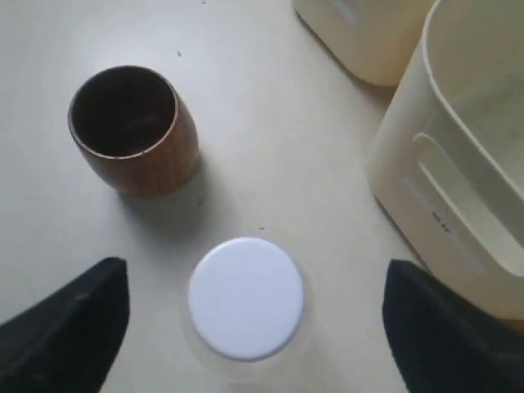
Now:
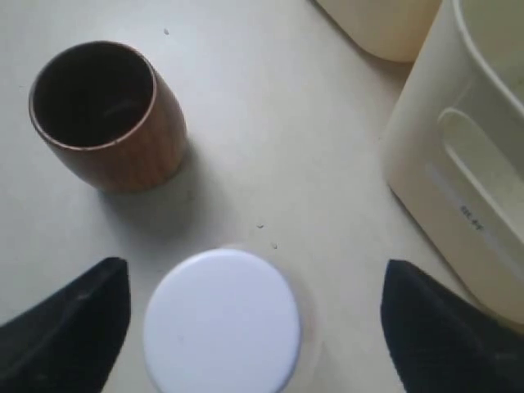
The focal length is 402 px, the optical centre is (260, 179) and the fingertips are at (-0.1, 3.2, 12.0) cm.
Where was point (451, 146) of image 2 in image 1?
[423, 163]
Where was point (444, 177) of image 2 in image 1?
[418, 188]
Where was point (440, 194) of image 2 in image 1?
[415, 202]
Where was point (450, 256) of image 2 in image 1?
[425, 255]
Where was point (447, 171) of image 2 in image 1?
[420, 183]
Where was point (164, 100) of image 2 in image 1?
[183, 118]
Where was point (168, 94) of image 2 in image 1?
[186, 113]
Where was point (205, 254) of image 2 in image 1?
[231, 241]
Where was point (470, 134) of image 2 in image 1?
[437, 155]
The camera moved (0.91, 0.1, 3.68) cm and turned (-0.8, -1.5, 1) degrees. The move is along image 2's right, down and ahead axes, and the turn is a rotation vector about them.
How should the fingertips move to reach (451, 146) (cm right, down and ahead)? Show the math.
Same point in image 1: (423, 163)
Lens distortion: small
Without the rotation = (423, 163) rotated by (0.8, 1.5, -1) degrees = (435, 154)
Parallax in x = 435 - 451 = -16 px
Pixels from centre = 435 - 260 = 175 px
Depth = (focal length * move right - pixels from centre * move ahead) / parallax = (402 * 0.91 - 175 * 3.68) / (-16) = (365.82 - 644) / (-16) = -278.18 / (-16) = 17.4 cm
Right of the camera = (x - centre x) * depth / focal length = (451 - 260) * 17.4 / 402 = 8.3 cm
Down from the camera = (y - centre y) * depth / focal length = (146 - 179) * 17.4 / 402 = -1.4 cm
Offset = (right, down, depth) - fingertips = (8.3, -1.4, 17.4) - (-0.1, 3.2, 12.0) = (8.4, -4.6, 5.4) cm
Would closing now pinch that exact spot? no
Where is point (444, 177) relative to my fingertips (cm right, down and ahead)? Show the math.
Same point in image 1: (418, 188)
Lens distortion: small
Without the rotation = (418, 188) rotated by (0.8, 1.5, -1) degrees = (430, 180)
Parallax in x = 430 - 444 = -14 px
Pixels from centre = 430 - 260 = 170 px
Depth = (focal length * move right - pixels from centre * move ahead) / parallax = (402 * 0.91 - 170 * 3.68) / (-14) = (365.82 - 625.6) / (-14) = -259.78 / (-14) = 18.6 cm
Right of the camera = (x - centre x) * depth / focal length = (444 - 260) * 18.6 / 402 = 8.5 cm
Down from the camera = (y - centre y) * depth / focal length = (177 - 179) * 18.6 / 402 = -0.1 cm
Offset = (right, down, depth) - fingertips = (8.5, -0.1, 18.6) - (-0.1, 3.2, 12.0) = (8.6, -3.3, 6.6) cm
Would closing now pinch that exact spot? no
